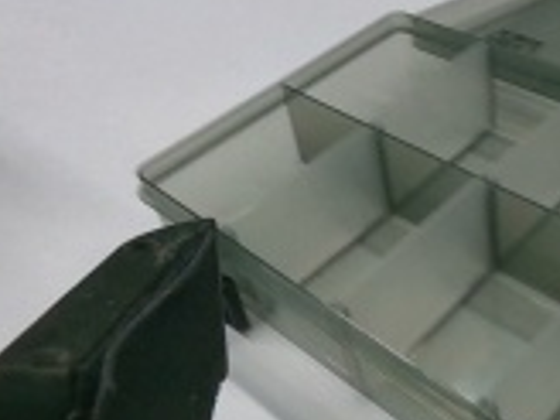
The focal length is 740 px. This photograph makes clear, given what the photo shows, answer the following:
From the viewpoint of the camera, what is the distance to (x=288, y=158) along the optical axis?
11.81 inches

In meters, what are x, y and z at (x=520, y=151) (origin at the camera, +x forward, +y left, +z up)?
(0.226, -0.076, 0.019)

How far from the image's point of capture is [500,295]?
23.4cm

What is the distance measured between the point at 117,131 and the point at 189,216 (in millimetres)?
131

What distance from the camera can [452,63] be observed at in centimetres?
26.5

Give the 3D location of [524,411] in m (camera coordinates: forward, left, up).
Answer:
(0.178, -0.061, -0.051)

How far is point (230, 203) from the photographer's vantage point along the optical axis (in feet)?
0.943

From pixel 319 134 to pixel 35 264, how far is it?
0.380 feet

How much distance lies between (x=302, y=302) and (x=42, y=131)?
21.1 cm

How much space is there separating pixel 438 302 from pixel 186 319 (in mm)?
155

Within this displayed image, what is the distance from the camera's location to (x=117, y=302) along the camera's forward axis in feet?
0.245

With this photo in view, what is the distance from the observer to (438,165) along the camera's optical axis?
23.3cm

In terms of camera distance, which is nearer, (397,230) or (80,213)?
(397,230)

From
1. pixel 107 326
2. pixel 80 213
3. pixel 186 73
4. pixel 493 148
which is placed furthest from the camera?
pixel 186 73

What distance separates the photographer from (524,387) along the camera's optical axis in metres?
0.171

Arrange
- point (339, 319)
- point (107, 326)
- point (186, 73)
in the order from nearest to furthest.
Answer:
point (107, 326) < point (339, 319) < point (186, 73)

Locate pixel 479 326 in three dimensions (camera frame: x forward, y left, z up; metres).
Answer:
(0.227, -0.063, -0.037)

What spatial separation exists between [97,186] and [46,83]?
3.97 inches

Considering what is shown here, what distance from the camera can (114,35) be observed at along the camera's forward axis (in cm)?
42.9

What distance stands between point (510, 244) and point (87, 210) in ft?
0.570

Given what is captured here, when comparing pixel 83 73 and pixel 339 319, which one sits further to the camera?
pixel 83 73

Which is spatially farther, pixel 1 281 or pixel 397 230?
pixel 1 281

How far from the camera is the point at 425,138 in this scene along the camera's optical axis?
27.3 cm
